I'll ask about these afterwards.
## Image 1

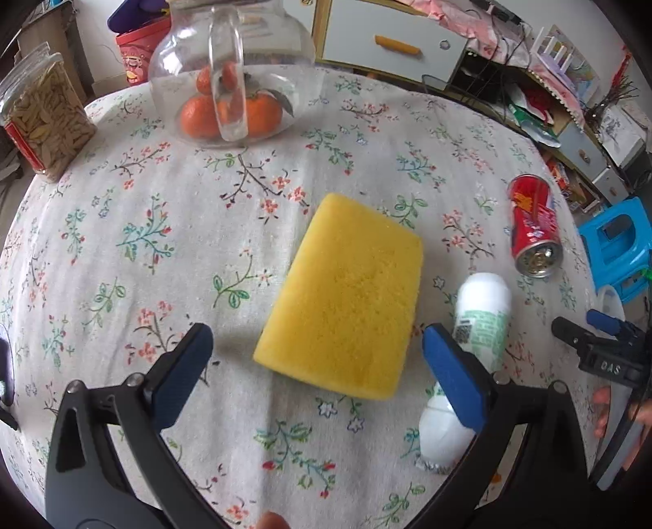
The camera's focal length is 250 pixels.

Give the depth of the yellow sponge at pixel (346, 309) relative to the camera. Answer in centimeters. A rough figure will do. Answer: 10
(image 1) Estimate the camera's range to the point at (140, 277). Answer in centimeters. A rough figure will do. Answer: 12
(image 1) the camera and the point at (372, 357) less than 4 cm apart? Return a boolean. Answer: false
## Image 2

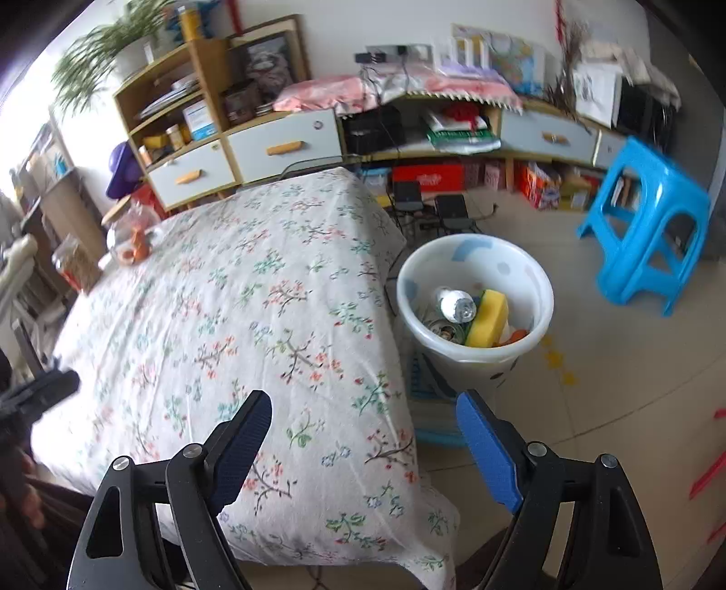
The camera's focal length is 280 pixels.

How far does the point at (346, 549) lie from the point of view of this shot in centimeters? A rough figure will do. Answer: 15
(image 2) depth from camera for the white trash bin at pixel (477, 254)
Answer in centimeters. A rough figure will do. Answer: 36
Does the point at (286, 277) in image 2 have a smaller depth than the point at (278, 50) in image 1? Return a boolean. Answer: false
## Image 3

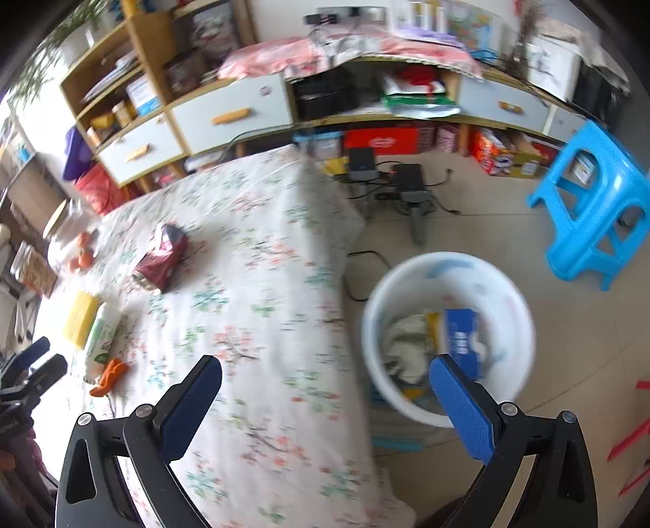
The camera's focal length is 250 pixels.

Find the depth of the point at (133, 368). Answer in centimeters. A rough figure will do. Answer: 22
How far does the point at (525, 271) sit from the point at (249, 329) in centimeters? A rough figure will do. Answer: 74
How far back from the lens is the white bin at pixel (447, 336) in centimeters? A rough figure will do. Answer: 27
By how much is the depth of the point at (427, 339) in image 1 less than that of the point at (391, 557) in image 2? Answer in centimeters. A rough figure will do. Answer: 4
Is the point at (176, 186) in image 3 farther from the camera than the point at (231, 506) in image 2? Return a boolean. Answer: true
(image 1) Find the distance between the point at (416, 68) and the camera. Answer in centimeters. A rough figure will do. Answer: 49
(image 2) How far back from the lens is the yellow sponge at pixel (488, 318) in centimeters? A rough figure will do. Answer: 29
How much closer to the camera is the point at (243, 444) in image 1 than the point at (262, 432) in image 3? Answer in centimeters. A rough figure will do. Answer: 9
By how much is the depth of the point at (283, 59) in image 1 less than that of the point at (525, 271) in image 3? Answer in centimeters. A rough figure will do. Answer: 43
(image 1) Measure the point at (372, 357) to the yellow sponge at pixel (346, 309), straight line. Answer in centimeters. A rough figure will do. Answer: 2
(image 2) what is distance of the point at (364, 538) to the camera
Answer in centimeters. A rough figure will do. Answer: 16
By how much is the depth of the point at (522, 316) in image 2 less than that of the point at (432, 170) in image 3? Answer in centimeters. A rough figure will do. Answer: 44
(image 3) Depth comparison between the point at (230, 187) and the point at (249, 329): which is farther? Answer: point at (230, 187)
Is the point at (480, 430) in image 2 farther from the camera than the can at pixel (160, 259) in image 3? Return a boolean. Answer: false
